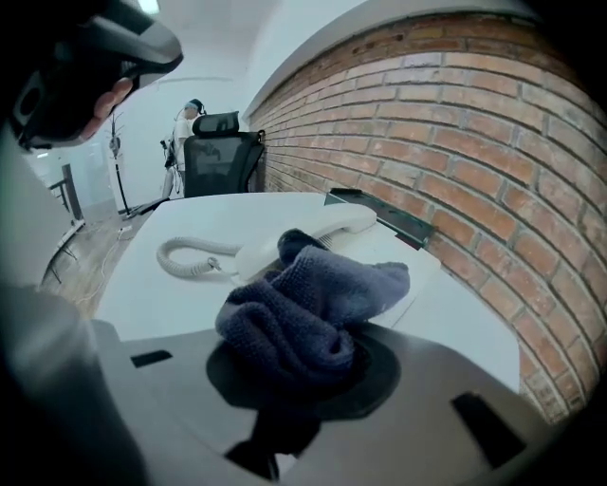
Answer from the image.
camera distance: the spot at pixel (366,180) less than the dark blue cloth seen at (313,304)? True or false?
false
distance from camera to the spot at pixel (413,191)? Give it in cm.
around 30 cm
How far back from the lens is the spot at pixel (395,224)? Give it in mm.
around 236 mm
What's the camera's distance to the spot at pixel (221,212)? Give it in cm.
around 33 cm
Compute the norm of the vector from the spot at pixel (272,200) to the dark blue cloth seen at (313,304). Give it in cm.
around 42 cm
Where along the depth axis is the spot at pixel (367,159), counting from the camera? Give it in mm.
around 393 mm
